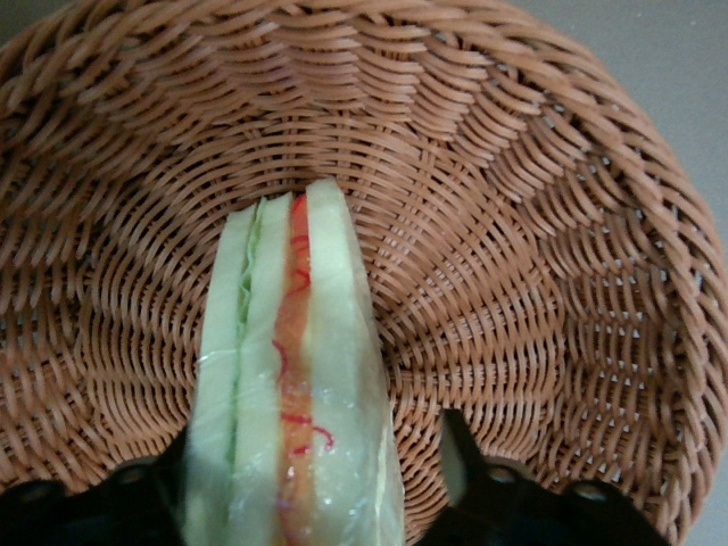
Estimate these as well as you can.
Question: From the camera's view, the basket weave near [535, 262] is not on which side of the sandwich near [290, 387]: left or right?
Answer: left

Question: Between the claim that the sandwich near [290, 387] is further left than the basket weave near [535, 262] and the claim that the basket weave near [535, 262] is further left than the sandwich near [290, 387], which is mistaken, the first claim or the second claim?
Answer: the second claim

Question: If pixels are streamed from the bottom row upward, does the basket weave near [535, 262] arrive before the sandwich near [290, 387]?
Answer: no

